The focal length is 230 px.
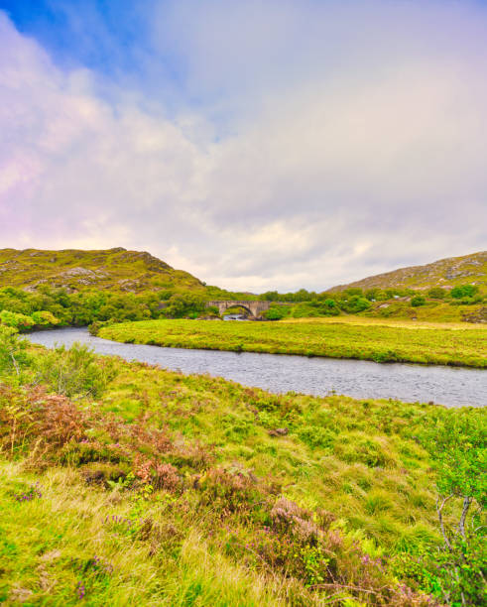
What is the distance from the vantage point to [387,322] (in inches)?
2891

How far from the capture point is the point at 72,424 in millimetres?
6262

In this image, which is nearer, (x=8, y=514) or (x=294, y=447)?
(x=8, y=514)

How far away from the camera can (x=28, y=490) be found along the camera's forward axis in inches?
138

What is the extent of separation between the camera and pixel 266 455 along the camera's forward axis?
30.4 ft

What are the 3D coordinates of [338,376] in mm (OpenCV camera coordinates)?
(11039, 8451, 26984)

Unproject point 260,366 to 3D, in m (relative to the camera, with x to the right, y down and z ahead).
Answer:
(2.26, 8.44, 31.19)

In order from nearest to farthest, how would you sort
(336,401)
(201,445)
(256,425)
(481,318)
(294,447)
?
(201,445) → (294,447) → (256,425) → (336,401) → (481,318)

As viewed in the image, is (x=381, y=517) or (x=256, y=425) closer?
(x=381, y=517)

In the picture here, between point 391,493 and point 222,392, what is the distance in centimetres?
1195

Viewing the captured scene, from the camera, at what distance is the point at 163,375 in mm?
20094

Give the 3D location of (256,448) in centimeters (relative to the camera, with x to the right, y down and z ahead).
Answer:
(55, 624, 999)

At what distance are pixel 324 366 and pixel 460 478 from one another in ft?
94.4

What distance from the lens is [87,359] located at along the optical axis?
13.9m

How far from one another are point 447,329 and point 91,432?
71424 mm

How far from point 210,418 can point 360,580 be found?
32.1 feet

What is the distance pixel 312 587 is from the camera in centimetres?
335

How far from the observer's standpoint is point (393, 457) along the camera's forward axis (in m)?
9.79

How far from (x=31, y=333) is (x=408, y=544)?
77522 mm

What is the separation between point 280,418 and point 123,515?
11528mm

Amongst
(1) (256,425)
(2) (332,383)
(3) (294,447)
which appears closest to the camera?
(3) (294,447)

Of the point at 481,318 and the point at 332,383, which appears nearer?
the point at 332,383

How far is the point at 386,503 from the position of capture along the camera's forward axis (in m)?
6.81
